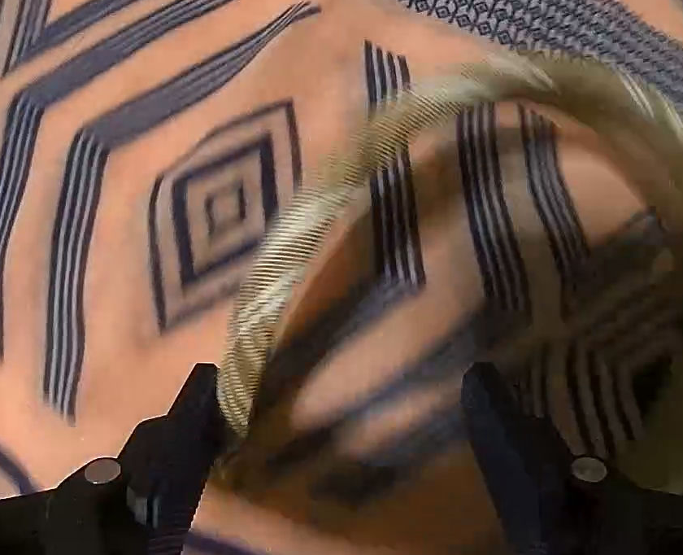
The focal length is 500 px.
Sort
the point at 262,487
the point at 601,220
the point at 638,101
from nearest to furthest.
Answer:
the point at 638,101, the point at 262,487, the point at 601,220

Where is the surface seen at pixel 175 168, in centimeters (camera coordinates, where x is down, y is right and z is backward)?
(-3.1, -4.8, -13.6)

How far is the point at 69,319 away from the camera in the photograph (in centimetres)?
12.6

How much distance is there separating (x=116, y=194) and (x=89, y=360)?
4.8 centimetres

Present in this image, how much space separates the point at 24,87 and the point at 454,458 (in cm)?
18.0

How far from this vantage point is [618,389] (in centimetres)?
14.1

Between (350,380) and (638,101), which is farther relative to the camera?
(350,380)

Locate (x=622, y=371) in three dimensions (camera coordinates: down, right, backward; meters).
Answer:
(0.031, 0.090, -0.142)

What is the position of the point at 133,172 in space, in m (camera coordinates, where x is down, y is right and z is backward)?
(-0.030, -0.061, -0.135)

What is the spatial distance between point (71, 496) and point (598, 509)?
3.37 inches

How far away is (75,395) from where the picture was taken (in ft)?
0.402

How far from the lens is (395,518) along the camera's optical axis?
13.0 centimetres

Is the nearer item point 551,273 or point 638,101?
point 638,101

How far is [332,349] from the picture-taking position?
0.134m

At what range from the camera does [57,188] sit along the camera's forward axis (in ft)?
0.432

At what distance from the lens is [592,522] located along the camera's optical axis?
0.216 feet

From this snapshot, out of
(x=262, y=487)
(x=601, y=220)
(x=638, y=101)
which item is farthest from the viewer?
(x=601, y=220)

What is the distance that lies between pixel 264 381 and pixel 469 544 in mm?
77

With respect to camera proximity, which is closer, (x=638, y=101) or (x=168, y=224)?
(x=638, y=101)

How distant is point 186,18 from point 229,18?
0.049ft

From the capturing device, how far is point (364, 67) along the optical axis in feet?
0.484

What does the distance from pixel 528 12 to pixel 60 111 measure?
0.554 feet

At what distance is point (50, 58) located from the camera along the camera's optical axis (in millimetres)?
138
